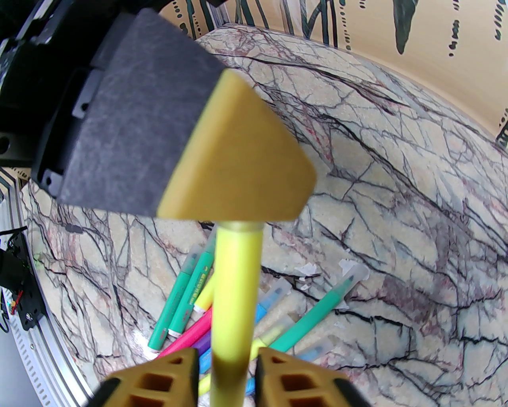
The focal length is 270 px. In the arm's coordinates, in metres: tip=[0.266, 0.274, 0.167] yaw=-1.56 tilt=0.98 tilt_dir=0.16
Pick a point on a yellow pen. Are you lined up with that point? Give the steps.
Yellow pen: at (236, 286)
Where the gripper would land, going straight down: (234, 338)
Offset right in the picture ≈ 0.006 m
Offset up in the picture ≈ 0.015 m
Picture right, in the arm's axes = (cos(yaw), sin(yaw)) = (cos(-1.56), sin(-1.56)) = (0.011, -1.000)
Picture up, in the arm's axes = (-sin(yaw), cos(yaw)) = (1.000, 0.011)
Move = offset right · picture right + offset up · picture up = 0.006 · (0.011, -1.000) + 0.015 · (1.000, 0.011) = (0.015, -0.006) m
New position = tip + move = (0.266, 0.274) + (0.015, -0.006) = (0.281, 0.268) m
Length of the move = √(0.015² + (-0.006)²) = 0.016 m
Lined up (within 0.02 m)? 0.016 < 0.02, so yes
